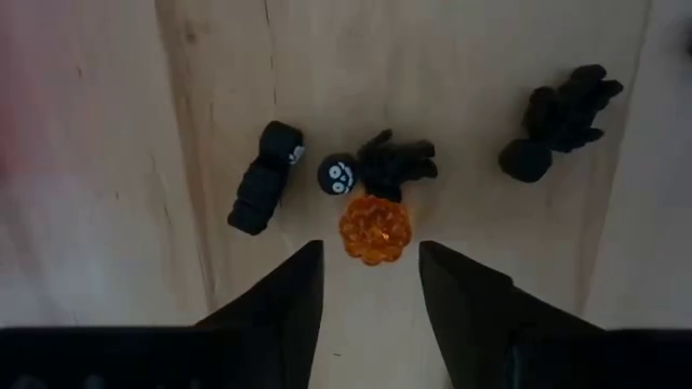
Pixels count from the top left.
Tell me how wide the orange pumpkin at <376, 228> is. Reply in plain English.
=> The width across the orange pumpkin at <376, 228> works out to 2.1 centimeters.
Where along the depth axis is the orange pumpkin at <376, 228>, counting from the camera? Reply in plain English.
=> In camera coordinates, the orange pumpkin at <376, 228> has a depth of 10.3 centimeters.
